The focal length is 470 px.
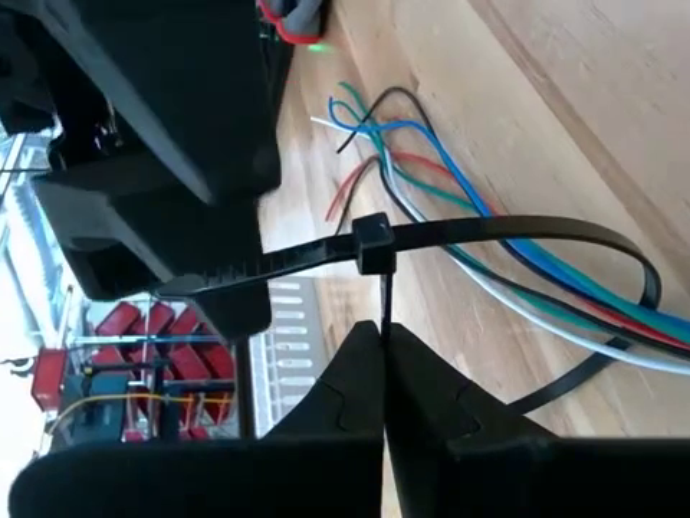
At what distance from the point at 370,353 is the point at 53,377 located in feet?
10.836

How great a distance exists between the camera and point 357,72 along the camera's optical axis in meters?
0.272

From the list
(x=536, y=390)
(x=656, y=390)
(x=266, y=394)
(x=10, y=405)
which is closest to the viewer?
(x=656, y=390)

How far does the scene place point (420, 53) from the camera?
0.655 ft

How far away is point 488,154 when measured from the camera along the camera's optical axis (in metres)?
0.155

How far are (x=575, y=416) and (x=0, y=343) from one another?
3383mm

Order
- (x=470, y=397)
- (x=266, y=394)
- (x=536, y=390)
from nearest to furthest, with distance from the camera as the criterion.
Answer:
(x=470, y=397) → (x=536, y=390) → (x=266, y=394)

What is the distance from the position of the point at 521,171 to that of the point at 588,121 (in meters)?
0.026

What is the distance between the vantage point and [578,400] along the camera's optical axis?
0.384ft

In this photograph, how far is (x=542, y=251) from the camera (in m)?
0.129

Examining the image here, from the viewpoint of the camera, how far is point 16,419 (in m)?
2.701

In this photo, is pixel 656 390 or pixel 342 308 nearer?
pixel 656 390

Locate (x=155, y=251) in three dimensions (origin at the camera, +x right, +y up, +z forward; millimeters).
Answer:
(-40, 2, 99)

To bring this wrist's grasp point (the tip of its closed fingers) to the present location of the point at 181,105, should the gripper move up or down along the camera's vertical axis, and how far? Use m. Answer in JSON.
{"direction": "up", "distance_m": 0.044}

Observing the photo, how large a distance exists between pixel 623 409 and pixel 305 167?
1.004 ft

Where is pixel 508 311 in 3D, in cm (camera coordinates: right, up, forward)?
(5.0, -1.6, 14.3)

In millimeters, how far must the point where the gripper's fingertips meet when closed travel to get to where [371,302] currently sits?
137

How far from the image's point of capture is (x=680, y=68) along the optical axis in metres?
0.096

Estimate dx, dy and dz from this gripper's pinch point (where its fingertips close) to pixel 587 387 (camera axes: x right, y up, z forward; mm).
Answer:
(49, -12, 5)

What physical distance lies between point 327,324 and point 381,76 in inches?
6.30

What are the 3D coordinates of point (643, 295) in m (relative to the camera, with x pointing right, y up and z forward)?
(0.065, -0.008, 0.100)

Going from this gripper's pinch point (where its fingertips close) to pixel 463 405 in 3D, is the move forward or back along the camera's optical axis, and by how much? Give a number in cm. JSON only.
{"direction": "back", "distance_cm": 4.3}

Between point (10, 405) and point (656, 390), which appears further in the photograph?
point (10, 405)

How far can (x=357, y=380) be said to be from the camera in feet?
0.241

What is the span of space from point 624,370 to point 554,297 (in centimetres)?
2.6

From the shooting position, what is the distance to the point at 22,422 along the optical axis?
8.903 feet

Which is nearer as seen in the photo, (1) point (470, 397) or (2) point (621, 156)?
(1) point (470, 397)
